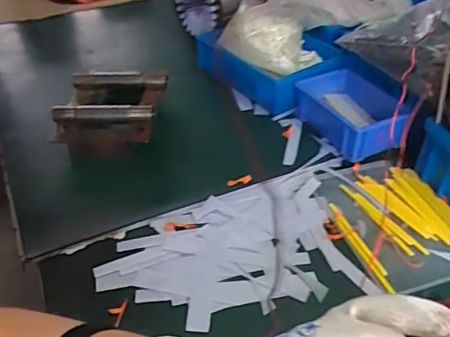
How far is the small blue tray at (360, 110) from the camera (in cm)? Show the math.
Edge pixels: (296, 108), (411, 108)
Actual size ≈ 15.6 cm
Apparent size = 411 − 296 = 115 px
Focal length ≈ 480 px
Depth = focal length × actual size ÷ apparent size = 480 × 15.6 ÷ 115 = 65.1 cm
